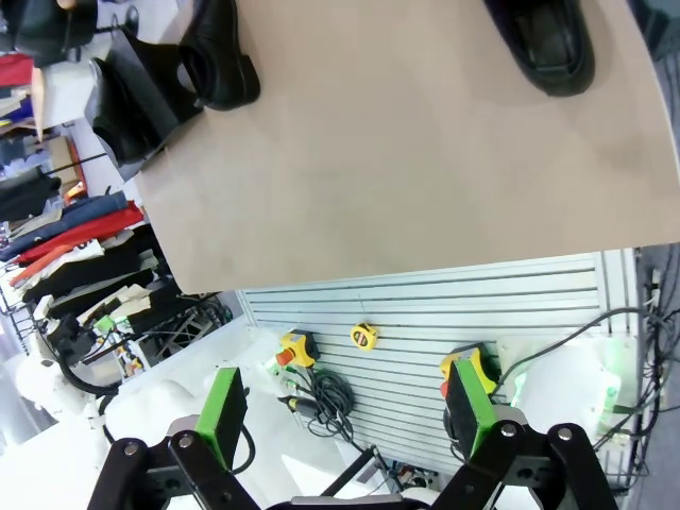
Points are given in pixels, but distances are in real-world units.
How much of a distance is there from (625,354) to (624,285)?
0.357 ft

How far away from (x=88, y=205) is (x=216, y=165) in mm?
1382

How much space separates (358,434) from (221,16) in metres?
1.076

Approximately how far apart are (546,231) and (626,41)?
0.706 feet

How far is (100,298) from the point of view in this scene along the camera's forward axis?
5.512ft

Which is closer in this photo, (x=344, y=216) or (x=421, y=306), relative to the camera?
(x=344, y=216)

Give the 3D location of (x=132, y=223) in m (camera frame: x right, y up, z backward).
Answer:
(-1.072, 0.197, -1.803)

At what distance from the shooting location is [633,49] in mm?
232

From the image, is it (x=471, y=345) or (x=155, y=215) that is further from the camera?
(x=155, y=215)

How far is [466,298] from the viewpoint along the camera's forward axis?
63.5 cm

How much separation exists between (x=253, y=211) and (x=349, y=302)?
11.63 inches

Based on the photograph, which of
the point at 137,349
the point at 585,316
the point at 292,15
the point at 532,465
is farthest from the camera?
the point at 137,349

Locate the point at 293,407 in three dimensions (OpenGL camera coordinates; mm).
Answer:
(-146, -468, -1178)

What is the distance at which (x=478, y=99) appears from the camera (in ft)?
1.178

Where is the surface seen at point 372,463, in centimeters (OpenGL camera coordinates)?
(10.0, -61.2, -106.2)

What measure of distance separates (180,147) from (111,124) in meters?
0.181

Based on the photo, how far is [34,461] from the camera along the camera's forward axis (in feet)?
3.582

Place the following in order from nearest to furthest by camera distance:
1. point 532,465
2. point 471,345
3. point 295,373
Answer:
point 532,465 → point 471,345 → point 295,373

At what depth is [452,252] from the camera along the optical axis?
461 mm

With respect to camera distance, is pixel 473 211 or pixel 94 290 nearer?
pixel 473 211

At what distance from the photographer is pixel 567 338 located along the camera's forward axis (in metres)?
0.505

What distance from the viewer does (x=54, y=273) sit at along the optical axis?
58.04 inches

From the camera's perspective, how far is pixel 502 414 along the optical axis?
0.102m
